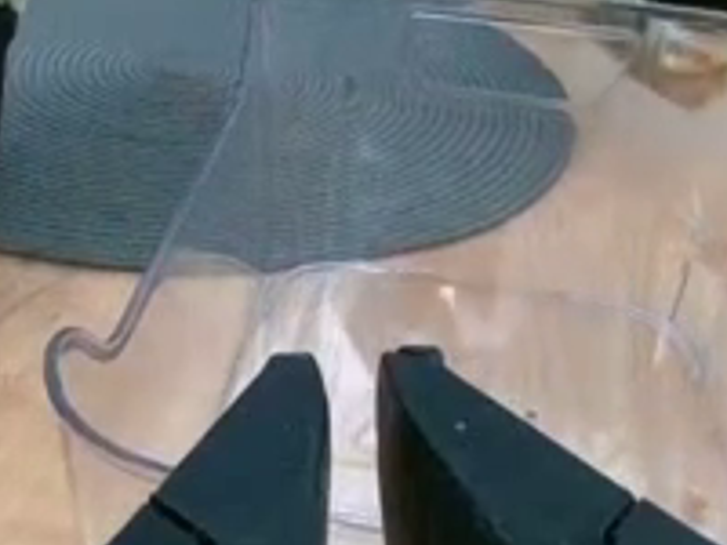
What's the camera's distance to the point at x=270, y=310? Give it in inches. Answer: 16.5 in.
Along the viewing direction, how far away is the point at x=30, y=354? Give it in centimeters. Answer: Estimated at 38.1 cm.
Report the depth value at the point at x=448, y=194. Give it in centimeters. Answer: Its depth is about 49.6 cm.
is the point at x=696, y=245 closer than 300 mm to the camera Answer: no
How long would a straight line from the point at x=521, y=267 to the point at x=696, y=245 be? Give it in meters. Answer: Just about 0.078 m.
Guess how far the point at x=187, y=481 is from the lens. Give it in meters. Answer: Looks like 0.079 m.
